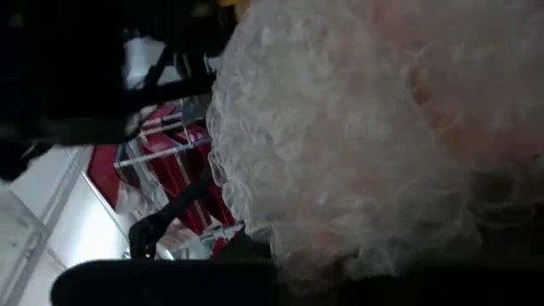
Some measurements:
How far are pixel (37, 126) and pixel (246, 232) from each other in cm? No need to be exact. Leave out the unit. 18
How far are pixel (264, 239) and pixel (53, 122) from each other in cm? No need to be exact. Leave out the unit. 18
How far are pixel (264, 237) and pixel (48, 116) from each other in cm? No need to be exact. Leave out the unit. 18
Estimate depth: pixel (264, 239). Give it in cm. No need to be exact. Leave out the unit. 6
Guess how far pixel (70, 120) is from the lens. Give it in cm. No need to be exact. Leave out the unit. 18
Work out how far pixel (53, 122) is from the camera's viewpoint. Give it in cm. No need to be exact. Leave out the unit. 17
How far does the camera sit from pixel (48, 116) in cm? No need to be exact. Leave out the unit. 17
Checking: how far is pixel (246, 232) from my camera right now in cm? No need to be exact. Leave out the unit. 7
